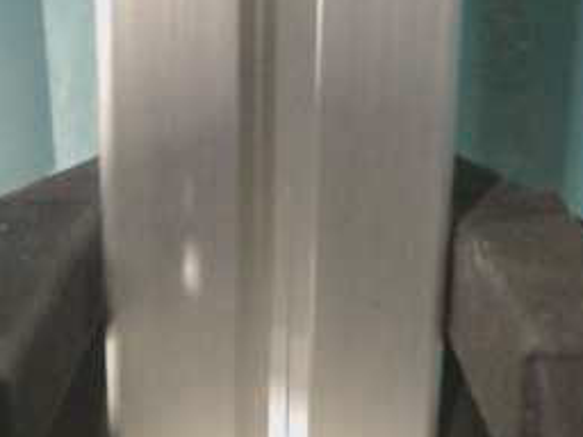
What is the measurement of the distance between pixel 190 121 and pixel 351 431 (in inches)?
1.19

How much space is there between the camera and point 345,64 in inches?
4.53

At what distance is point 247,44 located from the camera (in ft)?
0.378

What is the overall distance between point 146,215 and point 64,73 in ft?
0.307

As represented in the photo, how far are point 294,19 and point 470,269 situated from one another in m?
0.024

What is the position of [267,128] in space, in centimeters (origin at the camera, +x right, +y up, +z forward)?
(-0.2, 0.7, 12.0)

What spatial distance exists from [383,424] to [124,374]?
2.2 centimetres

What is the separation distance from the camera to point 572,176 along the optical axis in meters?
0.218

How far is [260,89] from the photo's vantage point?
0.119 m

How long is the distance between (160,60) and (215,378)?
0.028 metres

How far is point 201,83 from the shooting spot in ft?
0.376

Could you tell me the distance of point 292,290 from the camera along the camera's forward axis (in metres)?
0.124

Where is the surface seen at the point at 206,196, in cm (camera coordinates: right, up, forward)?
(-0.7, 0.2, 11.8)

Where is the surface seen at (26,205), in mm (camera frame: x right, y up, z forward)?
(-22, 1, 120)

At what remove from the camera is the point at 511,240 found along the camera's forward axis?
11.6 cm

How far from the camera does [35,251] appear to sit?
0.360 ft

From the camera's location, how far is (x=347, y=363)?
12.4 cm
